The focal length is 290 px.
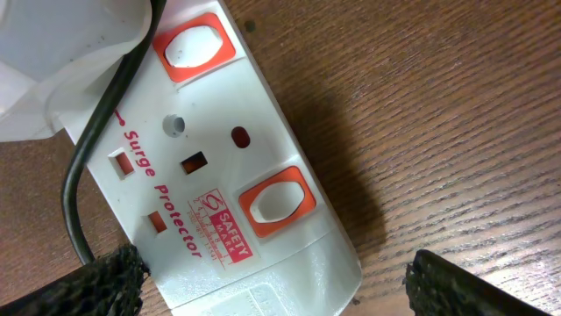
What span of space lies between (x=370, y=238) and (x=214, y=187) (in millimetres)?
65

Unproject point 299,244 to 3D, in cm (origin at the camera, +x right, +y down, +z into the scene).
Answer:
(0.7, 2.7, 9.0)

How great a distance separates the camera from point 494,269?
10.8 centimetres

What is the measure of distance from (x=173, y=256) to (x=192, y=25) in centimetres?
7.4

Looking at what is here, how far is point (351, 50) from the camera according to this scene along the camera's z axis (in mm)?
104

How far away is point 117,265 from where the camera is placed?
0.082m

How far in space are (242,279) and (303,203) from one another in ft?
0.104

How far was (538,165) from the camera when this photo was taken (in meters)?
0.102

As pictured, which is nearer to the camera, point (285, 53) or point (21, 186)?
point (285, 53)

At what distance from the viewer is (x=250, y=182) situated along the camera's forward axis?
88 millimetres

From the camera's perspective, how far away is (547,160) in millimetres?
101

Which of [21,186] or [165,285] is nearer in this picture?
[165,285]

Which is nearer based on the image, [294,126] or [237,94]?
[237,94]

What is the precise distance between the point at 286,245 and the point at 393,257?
50 mm

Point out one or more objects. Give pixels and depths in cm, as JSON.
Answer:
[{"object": "white adapter", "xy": [62, 61], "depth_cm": 6.6}, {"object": "socket", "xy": [211, 175], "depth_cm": 8.9}]

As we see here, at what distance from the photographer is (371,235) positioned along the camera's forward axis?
4.40 inches

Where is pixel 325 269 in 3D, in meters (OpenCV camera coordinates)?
(0.015, 0.036, 0.091)

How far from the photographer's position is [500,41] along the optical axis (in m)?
0.098
